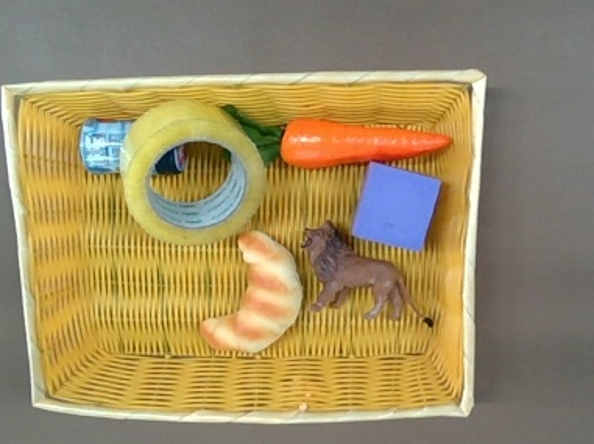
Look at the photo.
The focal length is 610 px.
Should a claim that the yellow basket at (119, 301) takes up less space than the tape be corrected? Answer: yes
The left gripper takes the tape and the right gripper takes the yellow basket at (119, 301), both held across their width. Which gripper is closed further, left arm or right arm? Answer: left arm
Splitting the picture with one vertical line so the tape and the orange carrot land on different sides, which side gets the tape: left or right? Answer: left
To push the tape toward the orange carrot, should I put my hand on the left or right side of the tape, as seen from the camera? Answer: left
